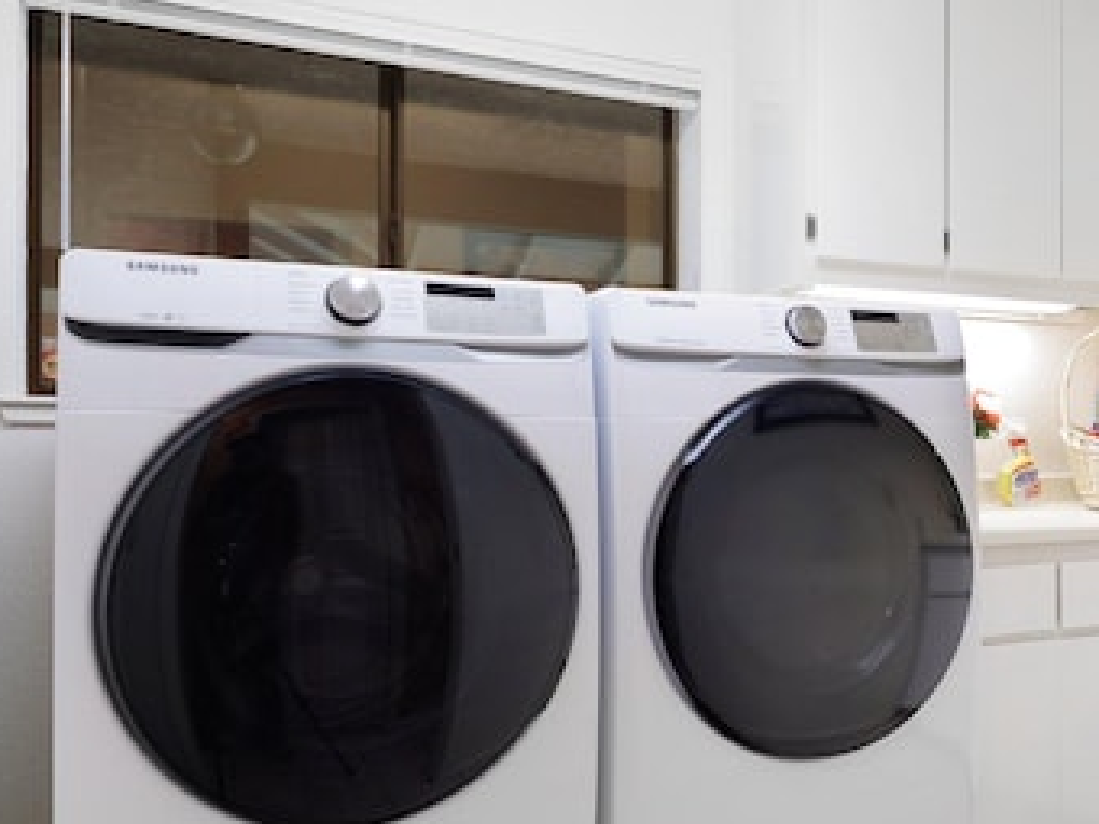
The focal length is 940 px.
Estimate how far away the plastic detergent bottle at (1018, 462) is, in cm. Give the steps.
Edge pixels: (1011, 428), (1019, 505)
Physical size ≈ 21.3 cm
Apparent size = √((1019 - 1011)² + (505 - 428)²) = 77 px
Depth = focal length · physical size / apparent size = 940 · 21.3 / 77 = 260.0 cm
